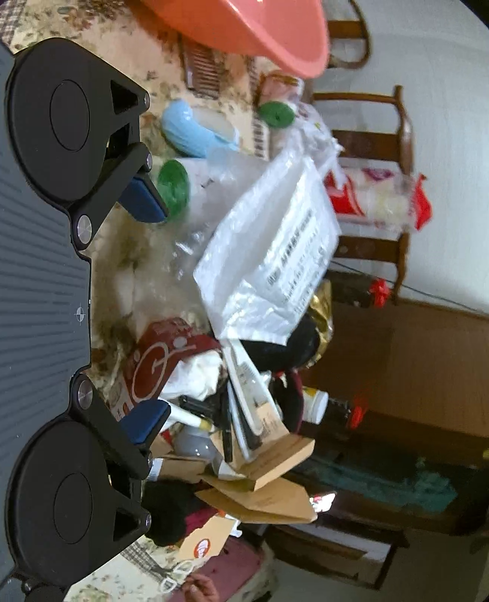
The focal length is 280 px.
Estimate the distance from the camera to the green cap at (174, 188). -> roughly 19.7 cm
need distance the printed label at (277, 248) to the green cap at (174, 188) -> roughly 9.2 cm
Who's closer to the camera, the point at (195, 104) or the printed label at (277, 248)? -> the printed label at (277, 248)
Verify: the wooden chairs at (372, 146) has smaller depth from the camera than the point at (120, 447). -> no
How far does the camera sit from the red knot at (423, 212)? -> roughly 37.0 cm
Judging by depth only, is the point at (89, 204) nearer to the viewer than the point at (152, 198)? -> yes
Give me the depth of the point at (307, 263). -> roughly 24.0 cm
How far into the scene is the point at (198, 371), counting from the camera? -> roughly 24.7 cm
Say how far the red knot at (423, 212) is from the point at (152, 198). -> roughly 45.2 cm
